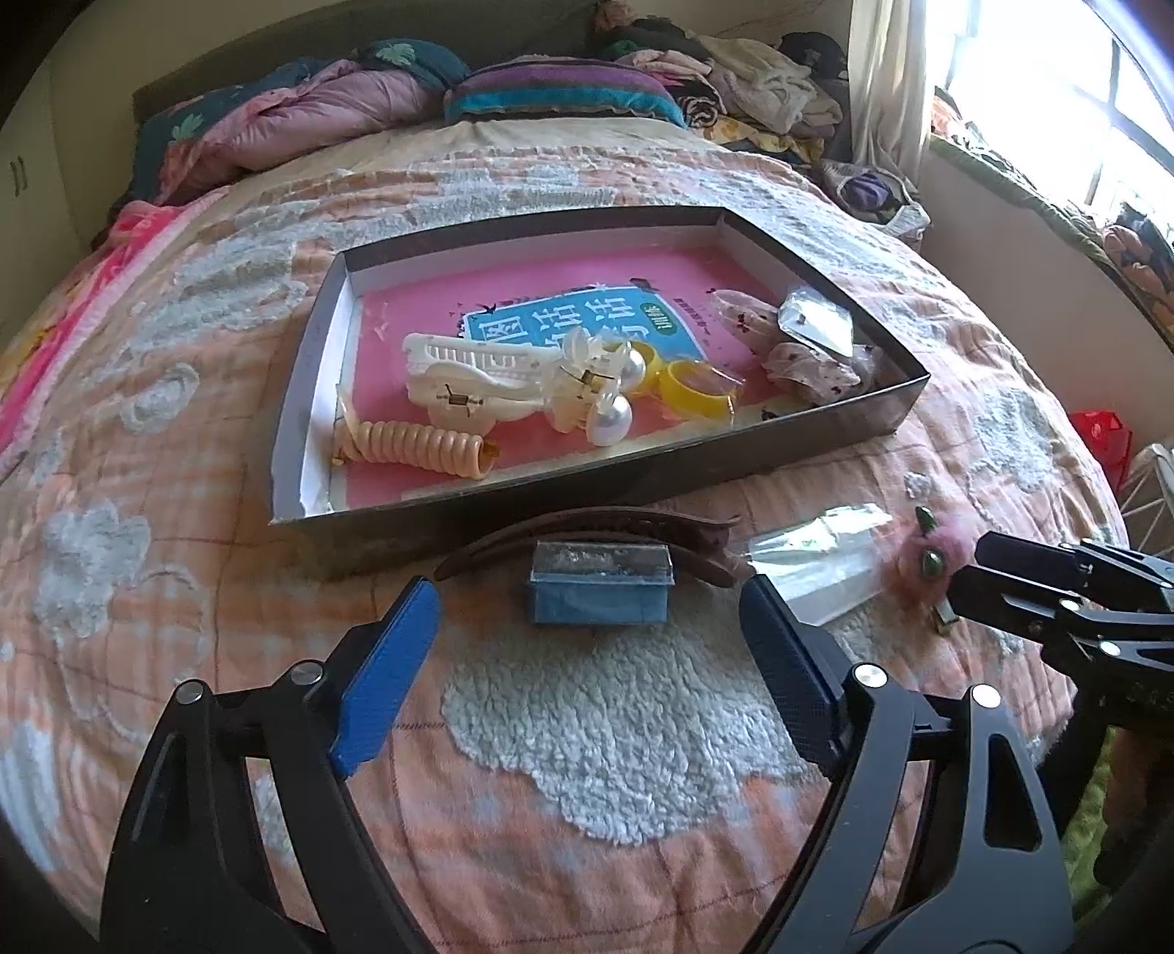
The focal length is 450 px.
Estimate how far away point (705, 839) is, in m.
0.103
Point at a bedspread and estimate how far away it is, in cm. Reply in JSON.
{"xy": [560, 789], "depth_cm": 11.4}
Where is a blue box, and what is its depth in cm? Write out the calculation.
Location: (588, 584)
Edges: (529, 582), (671, 586)
Span in the image = √((671 - 529)² + (586 - 582)²) = 142 px
Actual span ≈ 4.3 cm
Depth = focal length × actual span / span in the image = 450 × 4.3 / 142 = 13.6 cm
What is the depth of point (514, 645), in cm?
14.2
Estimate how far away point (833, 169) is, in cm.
113.9
